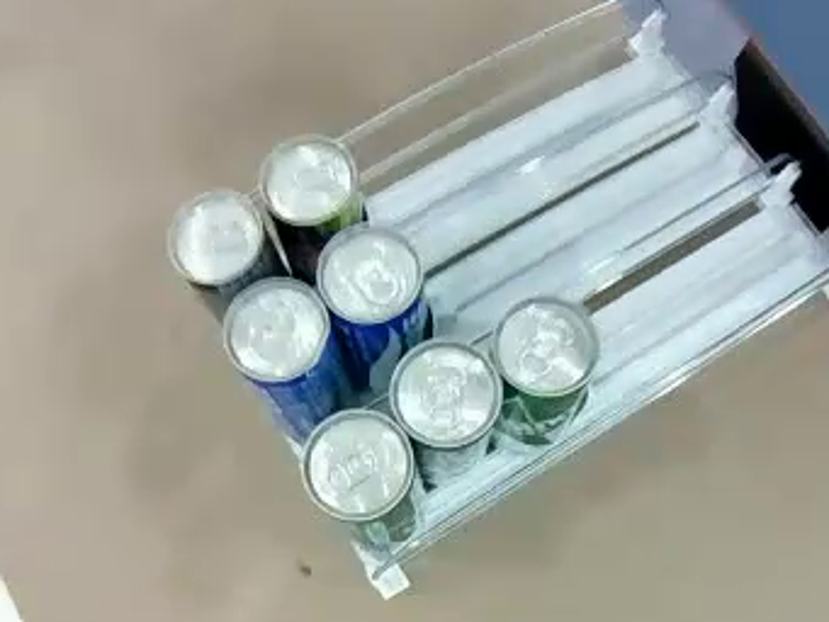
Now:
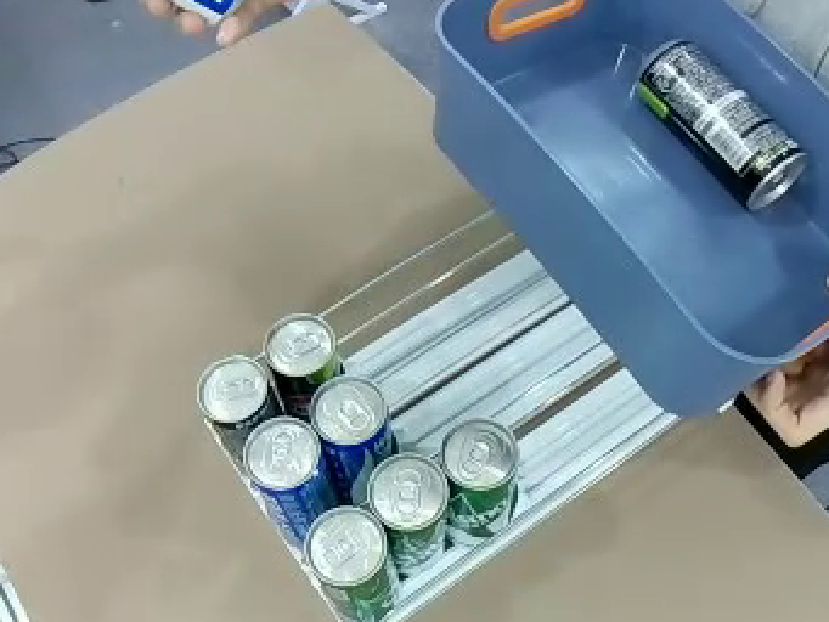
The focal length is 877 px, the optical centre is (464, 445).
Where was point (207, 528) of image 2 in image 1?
[188, 410]
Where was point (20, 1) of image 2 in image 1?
out of view
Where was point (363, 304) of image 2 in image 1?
[398, 126]
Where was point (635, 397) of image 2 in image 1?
[735, 272]
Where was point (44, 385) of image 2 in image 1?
[0, 226]
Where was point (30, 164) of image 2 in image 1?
out of view
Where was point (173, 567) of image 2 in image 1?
[145, 458]
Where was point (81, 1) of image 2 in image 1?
out of view
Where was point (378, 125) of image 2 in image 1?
out of view
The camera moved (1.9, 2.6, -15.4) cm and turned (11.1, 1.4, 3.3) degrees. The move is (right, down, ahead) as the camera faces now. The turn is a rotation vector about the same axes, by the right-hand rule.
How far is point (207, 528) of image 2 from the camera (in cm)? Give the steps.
Match in image 1: (188, 410)
Lens distortion: too large to triangulate
Depth by eye ≈ 69.2 cm
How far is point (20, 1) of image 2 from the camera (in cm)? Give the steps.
Match in image 1: out of view, so can't triangulate
Depth by eye ≈ 220.8 cm
